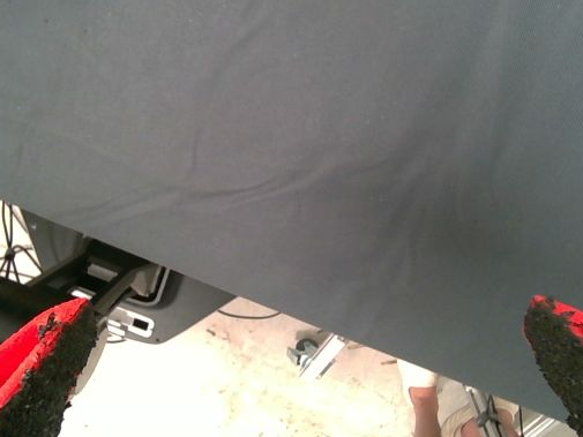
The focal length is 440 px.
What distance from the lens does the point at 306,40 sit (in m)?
0.27

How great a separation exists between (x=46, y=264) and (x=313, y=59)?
1008mm

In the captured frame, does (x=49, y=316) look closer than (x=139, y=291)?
Yes

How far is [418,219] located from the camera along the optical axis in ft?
1.03

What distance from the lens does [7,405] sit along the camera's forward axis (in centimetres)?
6.7

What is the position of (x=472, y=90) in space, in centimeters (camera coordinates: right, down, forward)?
(11.3, -8.0, 27.7)

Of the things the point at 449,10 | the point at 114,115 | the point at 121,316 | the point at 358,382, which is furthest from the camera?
the point at 358,382

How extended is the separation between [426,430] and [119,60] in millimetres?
1315

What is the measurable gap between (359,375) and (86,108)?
1378 millimetres

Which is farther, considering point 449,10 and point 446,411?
point 446,411

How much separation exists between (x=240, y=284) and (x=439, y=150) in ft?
0.57

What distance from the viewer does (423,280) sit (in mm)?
331

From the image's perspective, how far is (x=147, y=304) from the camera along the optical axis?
1027 millimetres

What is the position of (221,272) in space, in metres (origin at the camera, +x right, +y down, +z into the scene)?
(-0.054, 0.041, 0.341)

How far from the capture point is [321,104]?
0.941 ft

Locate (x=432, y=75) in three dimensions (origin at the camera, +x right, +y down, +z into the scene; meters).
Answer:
(0.088, -0.090, 0.275)

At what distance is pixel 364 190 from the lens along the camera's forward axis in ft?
1.01

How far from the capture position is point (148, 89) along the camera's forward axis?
28.8cm

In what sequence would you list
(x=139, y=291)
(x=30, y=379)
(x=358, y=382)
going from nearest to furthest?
(x=30, y=379) → (x=139, y=291) → (x=358, y=382)

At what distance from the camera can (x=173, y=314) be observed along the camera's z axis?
1.06 m

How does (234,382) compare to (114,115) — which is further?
(234,382)

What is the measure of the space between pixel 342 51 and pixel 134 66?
0.445 ft

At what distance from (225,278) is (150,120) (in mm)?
130
